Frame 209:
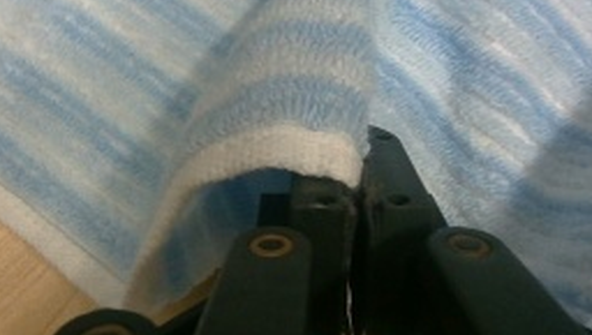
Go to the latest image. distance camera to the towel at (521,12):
14 cm
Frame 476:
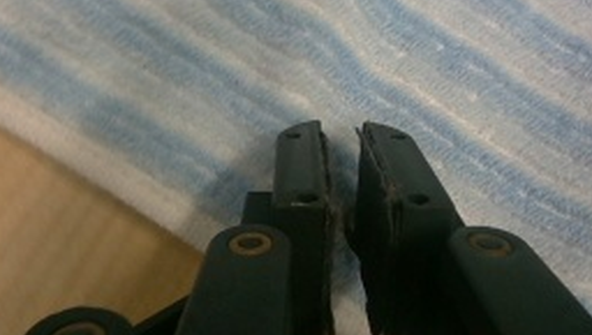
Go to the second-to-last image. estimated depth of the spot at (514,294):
6 cm
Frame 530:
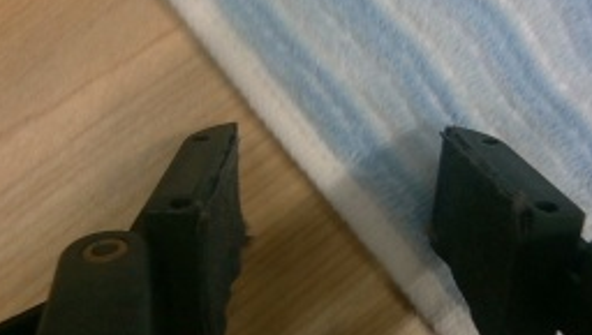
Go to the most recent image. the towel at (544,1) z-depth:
11 cm
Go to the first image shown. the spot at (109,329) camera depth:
6 cm
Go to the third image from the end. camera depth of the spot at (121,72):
13 cm
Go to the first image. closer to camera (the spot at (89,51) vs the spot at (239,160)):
the spot at (239,160)
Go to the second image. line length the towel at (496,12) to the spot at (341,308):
8 cm
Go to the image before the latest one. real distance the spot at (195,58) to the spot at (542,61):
9 cm
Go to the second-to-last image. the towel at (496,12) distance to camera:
13 cm
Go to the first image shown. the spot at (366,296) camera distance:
8 cm
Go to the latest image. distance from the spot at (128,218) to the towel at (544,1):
11 cm
